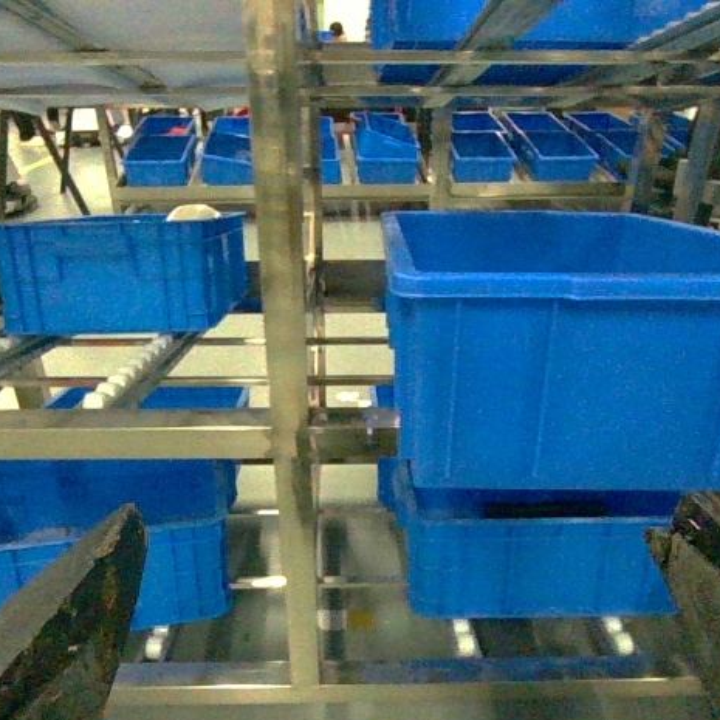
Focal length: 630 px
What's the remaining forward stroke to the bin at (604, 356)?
309 millimetres
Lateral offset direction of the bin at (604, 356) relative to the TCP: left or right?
Right
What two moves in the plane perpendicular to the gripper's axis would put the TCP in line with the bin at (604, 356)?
Right: 163 millimetres, down: 133 millimetres
